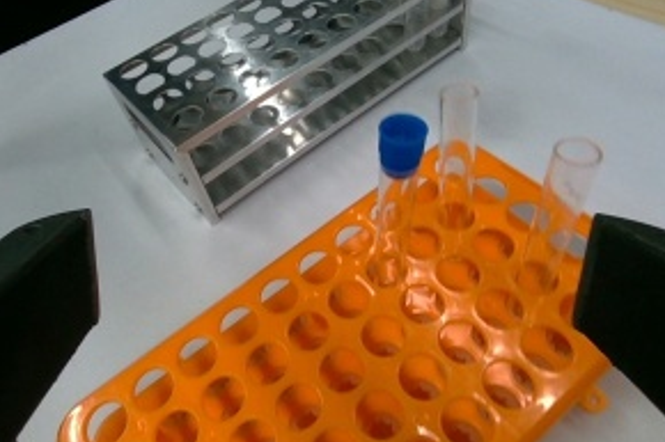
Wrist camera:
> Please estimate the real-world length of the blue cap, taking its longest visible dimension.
0.02 m.
